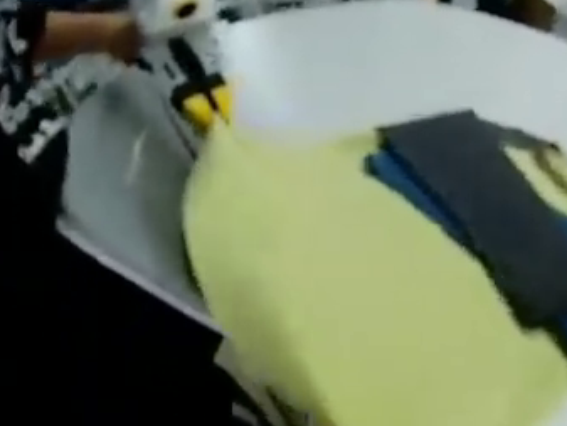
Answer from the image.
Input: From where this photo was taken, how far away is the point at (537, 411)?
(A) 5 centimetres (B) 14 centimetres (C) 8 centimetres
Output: B
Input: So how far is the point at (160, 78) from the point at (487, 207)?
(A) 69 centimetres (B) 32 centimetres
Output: B
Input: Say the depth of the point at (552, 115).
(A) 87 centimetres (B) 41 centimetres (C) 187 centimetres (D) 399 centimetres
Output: B
